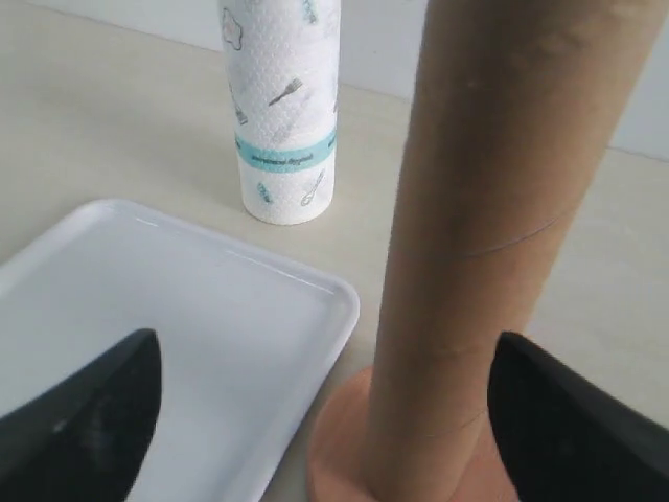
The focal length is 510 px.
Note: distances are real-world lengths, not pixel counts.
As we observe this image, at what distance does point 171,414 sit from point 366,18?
1.460ft

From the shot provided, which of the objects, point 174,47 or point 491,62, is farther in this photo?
point 174,47

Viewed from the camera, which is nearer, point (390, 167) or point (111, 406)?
point (111, 406)

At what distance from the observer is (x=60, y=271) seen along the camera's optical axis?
16.05 inches

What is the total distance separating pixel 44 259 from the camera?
0.42 metres

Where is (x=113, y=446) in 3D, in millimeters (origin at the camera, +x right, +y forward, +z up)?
(-40, 95, -39)

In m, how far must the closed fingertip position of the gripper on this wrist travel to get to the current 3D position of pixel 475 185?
0.06

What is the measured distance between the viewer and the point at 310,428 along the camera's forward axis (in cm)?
30.3

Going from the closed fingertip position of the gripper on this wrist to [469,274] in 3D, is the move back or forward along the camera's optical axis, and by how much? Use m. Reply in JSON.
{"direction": "forward", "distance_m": 0.024}

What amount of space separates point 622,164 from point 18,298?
1.789 ft

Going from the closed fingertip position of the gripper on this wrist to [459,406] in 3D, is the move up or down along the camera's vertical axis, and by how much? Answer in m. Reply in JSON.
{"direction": "down", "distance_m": 0.030}

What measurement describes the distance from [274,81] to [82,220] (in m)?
0.23

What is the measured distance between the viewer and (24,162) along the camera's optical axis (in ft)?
1.67

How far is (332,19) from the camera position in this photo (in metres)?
0.32

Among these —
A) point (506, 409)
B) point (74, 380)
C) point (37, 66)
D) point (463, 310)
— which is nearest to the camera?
point (74, 380)

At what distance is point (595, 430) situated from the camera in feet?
0.26

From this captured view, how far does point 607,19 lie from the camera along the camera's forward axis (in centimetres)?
9.8

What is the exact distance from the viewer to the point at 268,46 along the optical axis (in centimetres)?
31.5

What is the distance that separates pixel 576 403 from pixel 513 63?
0.216 ft

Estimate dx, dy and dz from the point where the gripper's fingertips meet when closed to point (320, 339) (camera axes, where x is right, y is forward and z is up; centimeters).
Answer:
(-0.8, 23.1, -4.3)

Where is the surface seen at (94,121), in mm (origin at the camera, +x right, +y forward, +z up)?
(-260, 566, 118)

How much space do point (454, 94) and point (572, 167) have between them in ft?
0.11

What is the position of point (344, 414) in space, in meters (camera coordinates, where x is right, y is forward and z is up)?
(0.006, 0.286, -0.102)

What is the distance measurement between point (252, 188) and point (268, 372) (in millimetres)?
150

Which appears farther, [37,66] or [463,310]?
[37,66]

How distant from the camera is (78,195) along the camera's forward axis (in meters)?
0.48

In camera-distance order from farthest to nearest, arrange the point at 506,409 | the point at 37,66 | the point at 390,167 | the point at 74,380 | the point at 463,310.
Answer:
the point at 37,66 → the point at 390,167 → the point at 463,310 → the point at 506,409 → the point at 74,380
